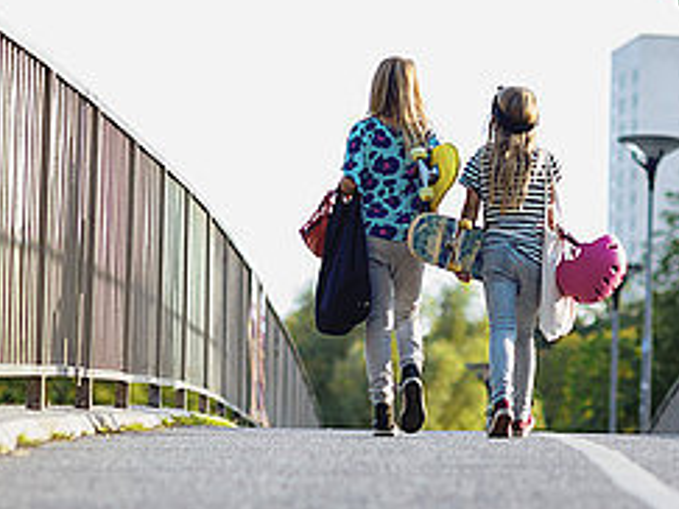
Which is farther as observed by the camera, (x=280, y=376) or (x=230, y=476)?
(x=280, y=376)

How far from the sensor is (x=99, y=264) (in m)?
12.9

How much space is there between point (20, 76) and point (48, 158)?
29.1 inches

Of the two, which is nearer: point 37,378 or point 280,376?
point 37,378

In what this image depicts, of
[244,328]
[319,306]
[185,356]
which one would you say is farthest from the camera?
[244,328]

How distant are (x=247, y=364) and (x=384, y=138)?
1291 centimetres

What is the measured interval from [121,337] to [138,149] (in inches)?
58.3

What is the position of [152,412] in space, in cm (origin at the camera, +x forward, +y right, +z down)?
(1411, -112, 95)

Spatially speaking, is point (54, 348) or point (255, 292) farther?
point (255, 292)

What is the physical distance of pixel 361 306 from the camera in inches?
459

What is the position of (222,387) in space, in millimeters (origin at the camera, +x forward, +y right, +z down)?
(21043, -1052, 1192)

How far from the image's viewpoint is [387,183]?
1162cm

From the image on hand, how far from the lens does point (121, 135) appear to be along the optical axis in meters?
14.0

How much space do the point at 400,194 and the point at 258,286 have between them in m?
14.7

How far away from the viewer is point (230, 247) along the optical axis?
2225cm

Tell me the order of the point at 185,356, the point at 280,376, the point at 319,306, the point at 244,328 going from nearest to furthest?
the point at 319,306, the point at 185,356, the point at 244,328, the point at 280,376

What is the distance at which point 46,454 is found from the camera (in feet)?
30.4

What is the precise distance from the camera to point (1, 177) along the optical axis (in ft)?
34.1

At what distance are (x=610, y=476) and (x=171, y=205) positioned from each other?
9.29 metres

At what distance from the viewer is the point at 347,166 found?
1167cm

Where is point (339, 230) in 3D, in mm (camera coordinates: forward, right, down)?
(11605, 0, -118)

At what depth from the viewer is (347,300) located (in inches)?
455

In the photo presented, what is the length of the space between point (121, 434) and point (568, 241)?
2.47 metres
